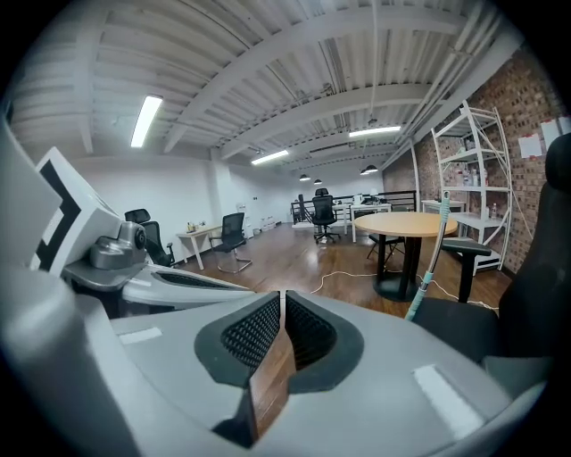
Measured from the camera, the farther of point (327, 168) and point (211, 192) is point (327, 168).
Out of point (255, 162) and point (227, 118), closest to the camera is point (227, 118).
In camera coordinates, point (301, 143) has a depth of 4.33 m.
The distance between the lens and point (278, 162) is 5.79 m.
The estimated depth of point (235, 241) from the camera is 2.28 m.
